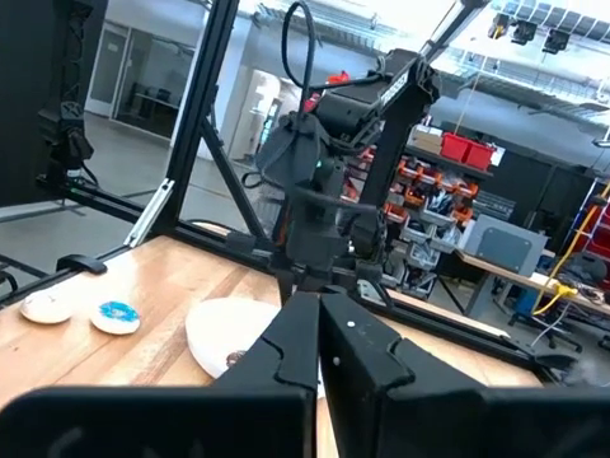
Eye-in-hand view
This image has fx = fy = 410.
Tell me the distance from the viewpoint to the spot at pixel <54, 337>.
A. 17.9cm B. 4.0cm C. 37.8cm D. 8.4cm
C
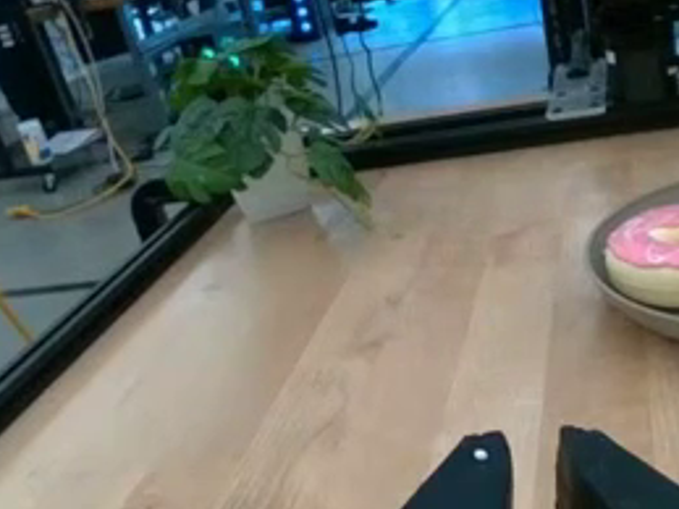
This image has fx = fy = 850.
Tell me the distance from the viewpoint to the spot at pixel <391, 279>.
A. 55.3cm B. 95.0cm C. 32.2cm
A
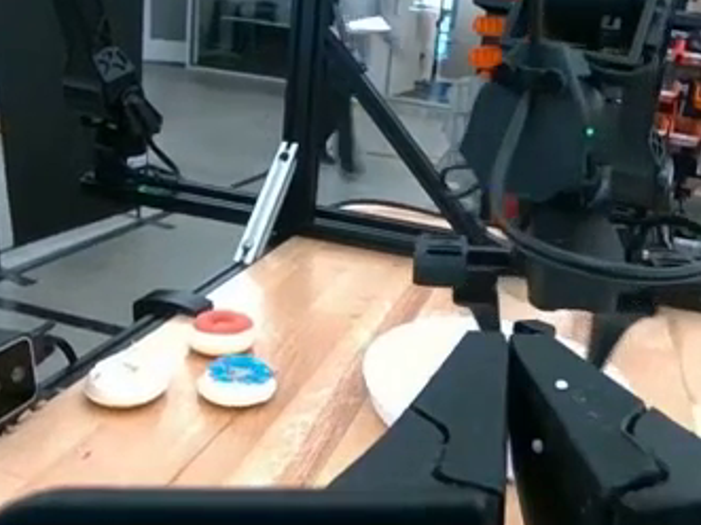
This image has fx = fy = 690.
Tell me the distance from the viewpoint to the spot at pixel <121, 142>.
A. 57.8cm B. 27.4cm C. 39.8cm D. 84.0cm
D
